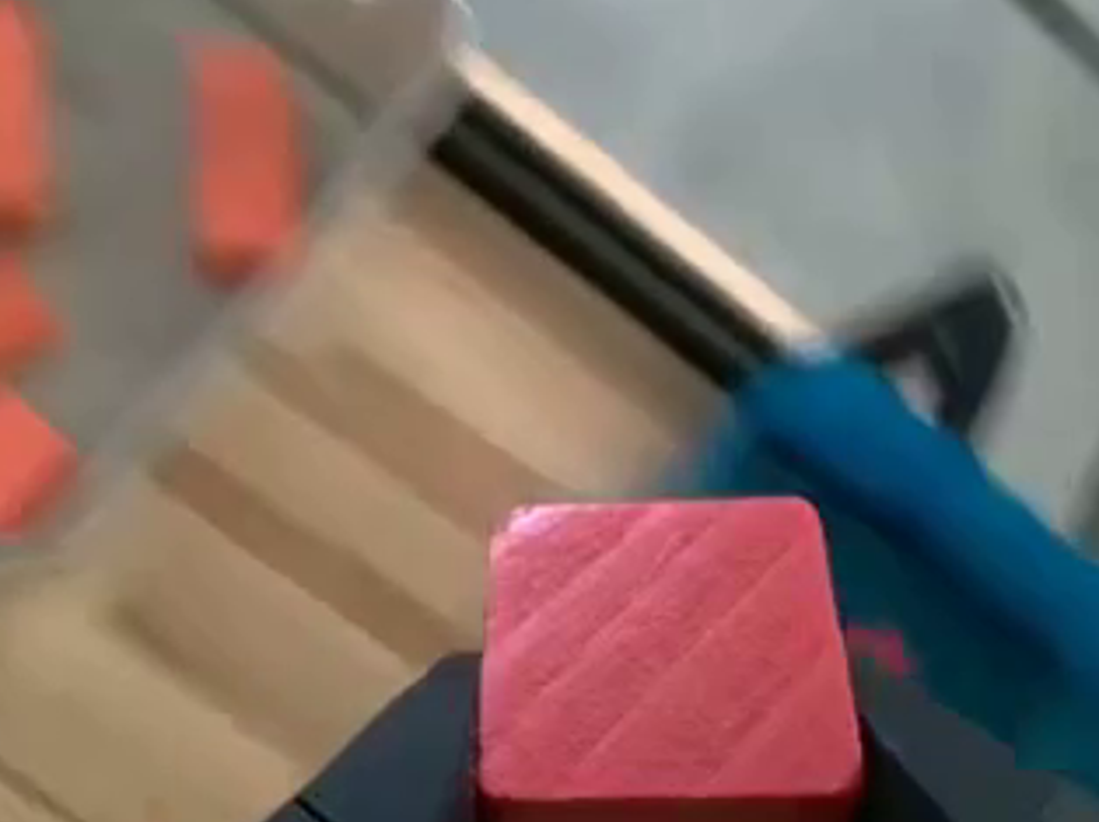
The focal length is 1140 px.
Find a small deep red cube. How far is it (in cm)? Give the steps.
Pixel: (670, 743)
Opposite edges: (481, 724), (855, 724)
Apparent size = 855 - 481 = 374 px
Real size ≈ 2.9 cm
Distance = focal length * real size / apparent size = 1140 * 2.9 / 374 = 8.8 cm
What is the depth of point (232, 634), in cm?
34.0
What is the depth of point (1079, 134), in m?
1.533
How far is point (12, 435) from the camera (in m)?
0.300
